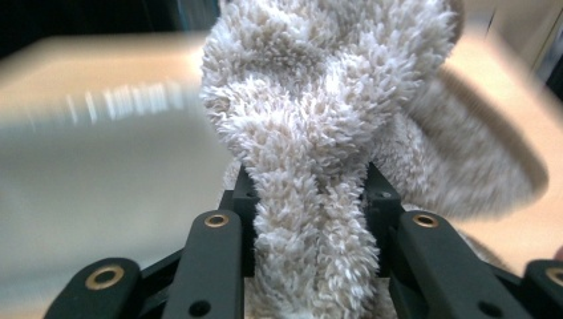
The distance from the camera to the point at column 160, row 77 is 19 in.
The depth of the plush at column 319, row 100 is 3 in.
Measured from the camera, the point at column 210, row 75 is 4 in away.
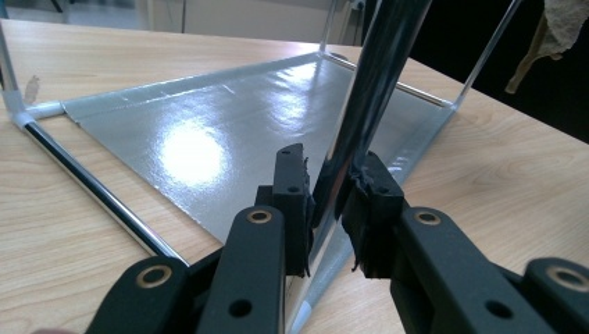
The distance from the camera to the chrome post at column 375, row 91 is 3 in.
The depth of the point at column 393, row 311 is 7 in.
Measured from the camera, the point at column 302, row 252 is 3 in away.
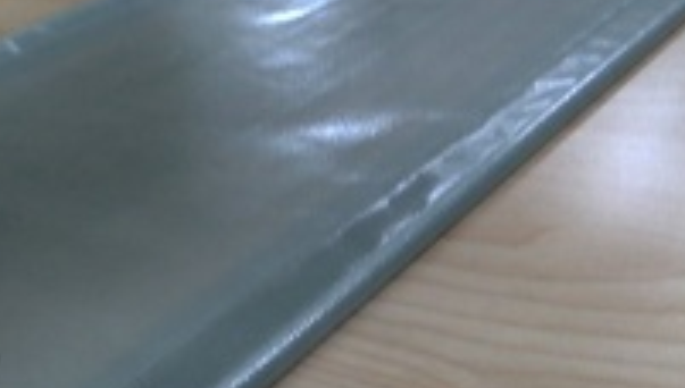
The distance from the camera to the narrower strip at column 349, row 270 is 9 in.
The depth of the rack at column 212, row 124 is 12 in.
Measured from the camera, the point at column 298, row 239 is 10 in away.
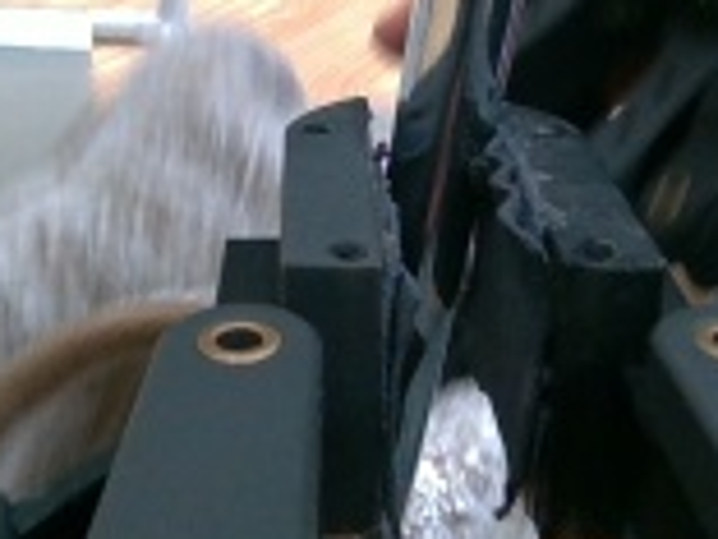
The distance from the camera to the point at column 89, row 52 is 14 in.
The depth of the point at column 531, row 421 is 3 in.
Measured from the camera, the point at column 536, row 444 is 3 in away.
